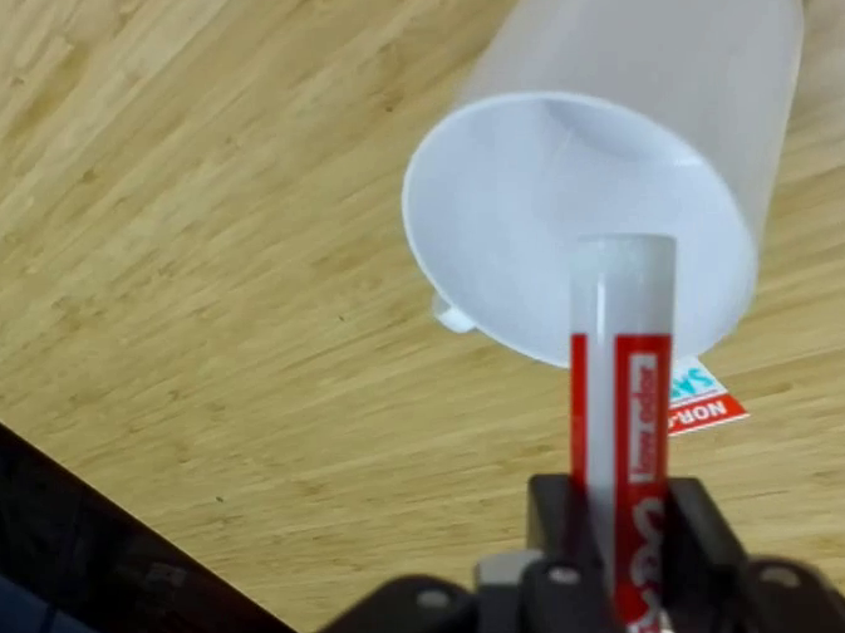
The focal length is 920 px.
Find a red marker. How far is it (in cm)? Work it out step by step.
Location: (622, 264)
Edge pixels: (571, 445), (666, 445)
Size in pixels = 666 - 571 = 95 px
True size ≈ 1.6 cm
Depth = focal length · true size / size in pixels = 920 · 1.6 / 95 = 15.5 cm
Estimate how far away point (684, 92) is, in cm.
16.8
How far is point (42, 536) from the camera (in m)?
1.22
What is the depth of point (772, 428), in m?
0.34
